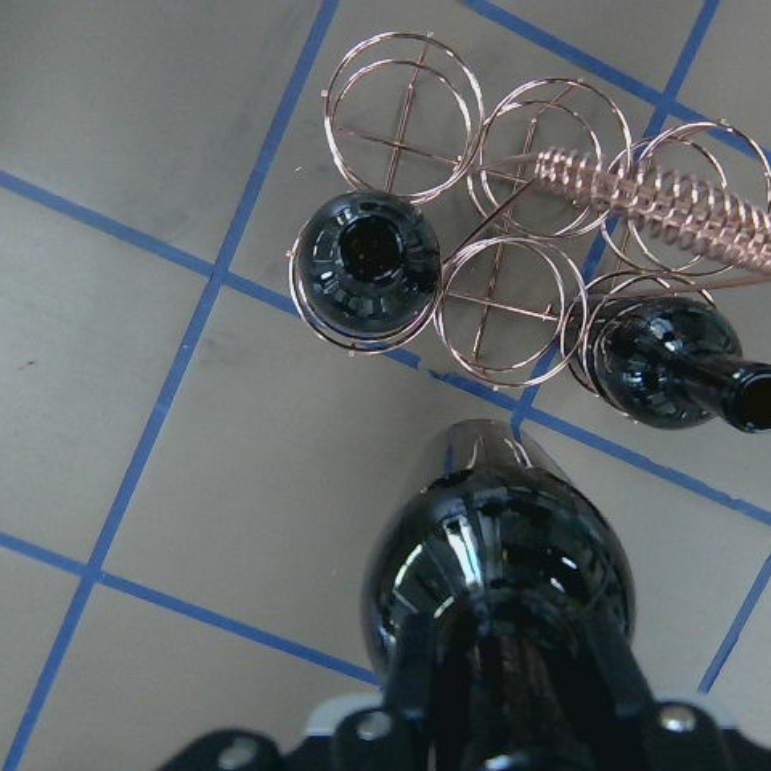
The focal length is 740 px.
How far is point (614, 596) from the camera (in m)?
0.184
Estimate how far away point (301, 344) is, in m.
0.531
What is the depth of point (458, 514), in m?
0.183
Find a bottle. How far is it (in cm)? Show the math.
Location: (665, 362)
Edge pixels: (680, 427), (687, 297)
Size in pixels = √((687 − 680)² + (427 − 297)²) = 130 px
True size ≈ 6.8 cm
Depth = focal length × true size ÷ size in pixels = 740 × 6.8 ÷ 130 = 38.7 cm
